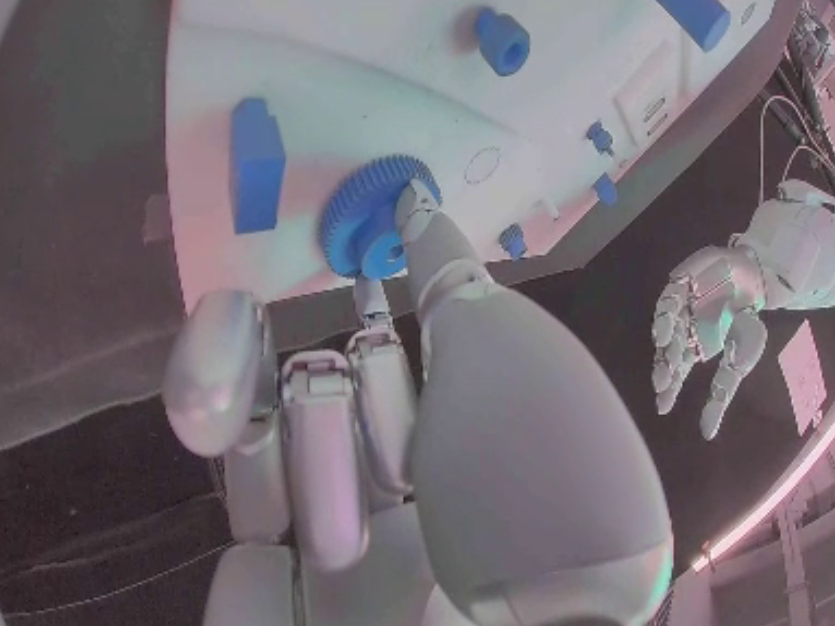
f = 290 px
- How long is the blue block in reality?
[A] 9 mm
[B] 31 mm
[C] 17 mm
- B
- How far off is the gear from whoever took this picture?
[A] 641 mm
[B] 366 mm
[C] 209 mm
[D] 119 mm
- D
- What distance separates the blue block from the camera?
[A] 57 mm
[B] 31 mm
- A
